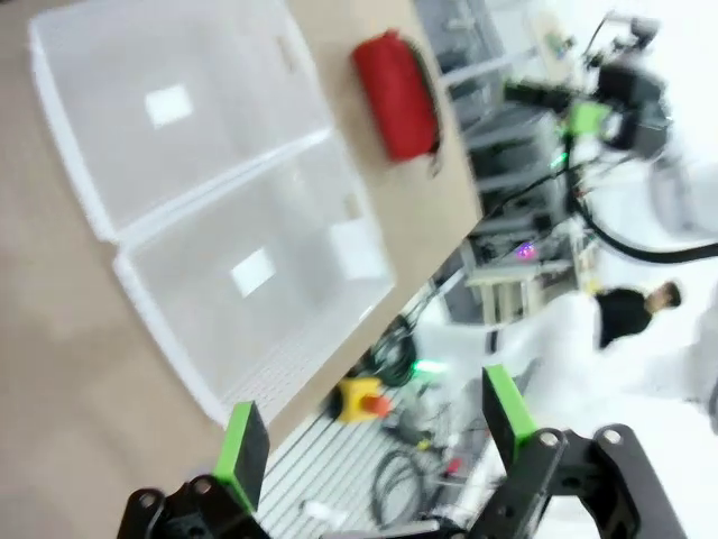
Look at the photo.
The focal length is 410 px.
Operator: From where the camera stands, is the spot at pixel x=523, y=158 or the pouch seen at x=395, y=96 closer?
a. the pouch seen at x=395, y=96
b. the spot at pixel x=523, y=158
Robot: a.
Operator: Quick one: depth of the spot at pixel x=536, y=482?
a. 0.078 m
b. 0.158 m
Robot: a.
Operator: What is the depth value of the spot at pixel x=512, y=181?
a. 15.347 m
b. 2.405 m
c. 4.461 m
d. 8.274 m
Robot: b.
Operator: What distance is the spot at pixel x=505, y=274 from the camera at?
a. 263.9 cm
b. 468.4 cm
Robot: a.
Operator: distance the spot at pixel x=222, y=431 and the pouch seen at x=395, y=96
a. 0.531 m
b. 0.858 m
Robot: a.
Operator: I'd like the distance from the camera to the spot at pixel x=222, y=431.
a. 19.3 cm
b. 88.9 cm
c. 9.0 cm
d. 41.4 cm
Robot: d.
